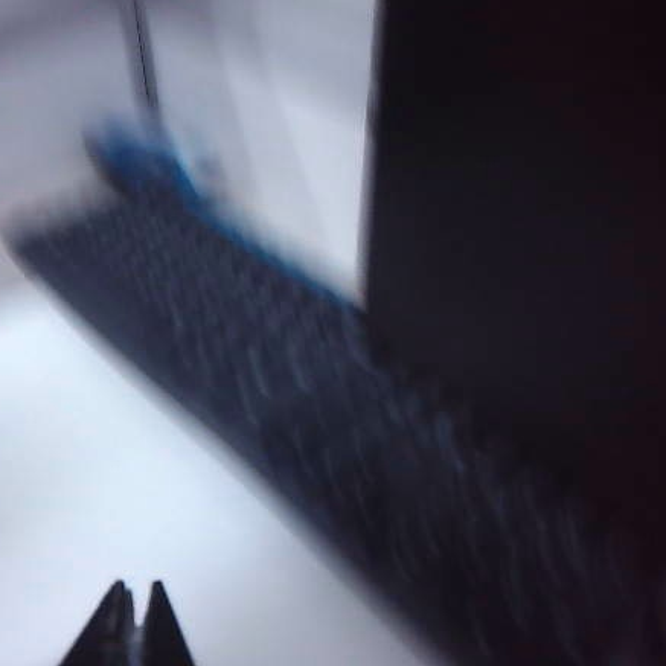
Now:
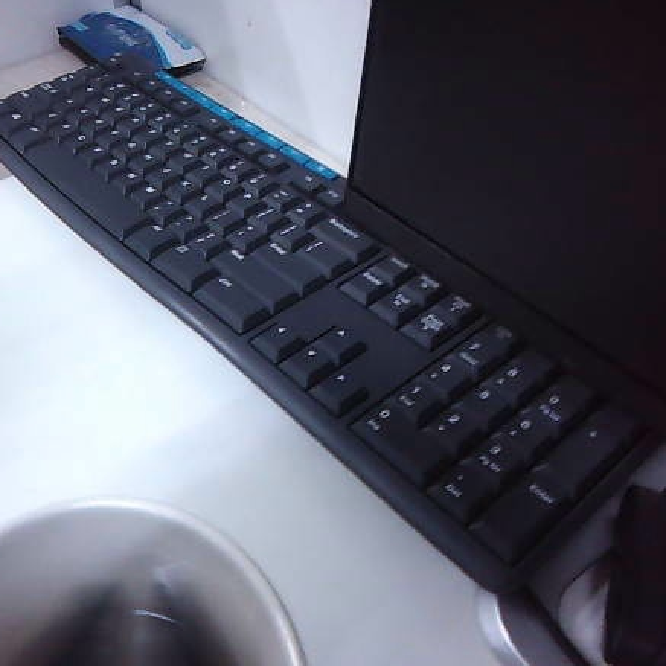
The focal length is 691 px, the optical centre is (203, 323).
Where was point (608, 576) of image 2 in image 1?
out of view
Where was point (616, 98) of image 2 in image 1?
[610, 272]
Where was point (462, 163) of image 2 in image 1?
[474, 316]
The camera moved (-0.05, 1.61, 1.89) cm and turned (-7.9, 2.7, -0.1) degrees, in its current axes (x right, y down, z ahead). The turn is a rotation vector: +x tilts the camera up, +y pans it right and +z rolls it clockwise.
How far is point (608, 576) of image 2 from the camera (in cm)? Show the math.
Same point in image 1: out of view, so can't triangulate
Depth by eye ≈ 24.5 cm
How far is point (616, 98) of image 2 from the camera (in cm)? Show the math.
Same point in image 1: (610, 272)
Lens distortion: small
Corrected for the turn = (610, 272) rotated by (7.9, -2.7, 0.1) degrees = (575, 178)
Shift in y = 178 − 98 = 80 px
Pixels from centre = 178 − 323 = -145 px
Depth = (focal length × move down − pixels from centre × move ahead) / shift = (691 × 1.61 − (-145) × 1.89) / 80 = (1112.51 − (-274.05)) / 80 = 1386.56 / 80 = 17.3 cm
